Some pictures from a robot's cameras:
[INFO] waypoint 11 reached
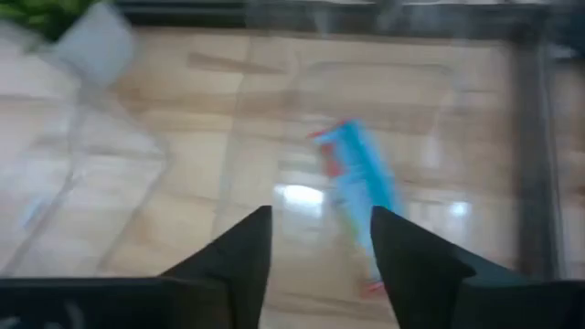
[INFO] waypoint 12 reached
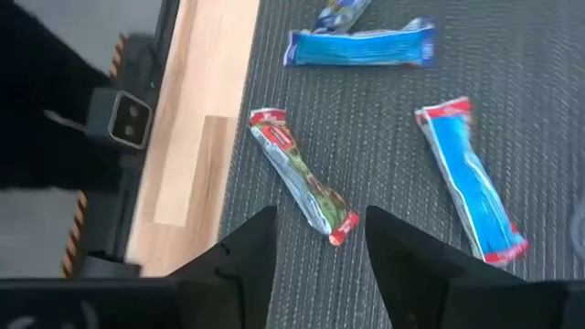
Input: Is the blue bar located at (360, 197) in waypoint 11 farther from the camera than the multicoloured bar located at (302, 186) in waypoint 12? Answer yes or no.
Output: No.
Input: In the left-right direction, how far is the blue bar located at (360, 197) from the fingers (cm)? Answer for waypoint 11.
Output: Right: 3.5 cm.
